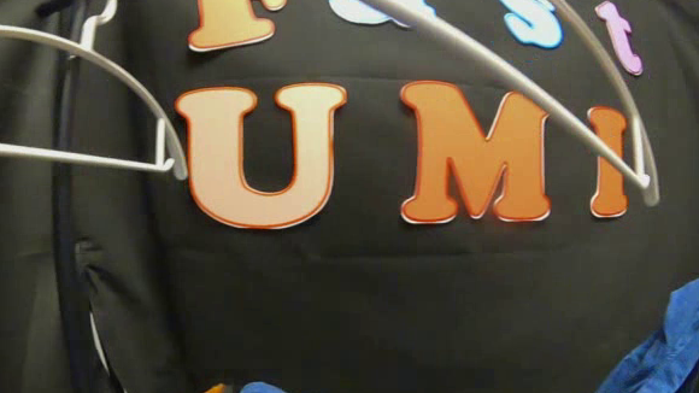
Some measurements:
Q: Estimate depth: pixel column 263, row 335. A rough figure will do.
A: 0.73 m
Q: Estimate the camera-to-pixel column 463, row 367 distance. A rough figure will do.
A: 0.76 m
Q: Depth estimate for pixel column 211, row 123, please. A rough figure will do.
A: 0.69 m
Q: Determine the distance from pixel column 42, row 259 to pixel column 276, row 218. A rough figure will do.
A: 0.46 m
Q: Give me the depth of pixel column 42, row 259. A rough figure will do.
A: 0.53 m
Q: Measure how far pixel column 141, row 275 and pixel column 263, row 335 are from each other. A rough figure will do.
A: 0.30 m
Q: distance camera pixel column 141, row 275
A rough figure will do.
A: 0.71 m
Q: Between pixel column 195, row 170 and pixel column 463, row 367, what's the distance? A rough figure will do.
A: 0.74 m
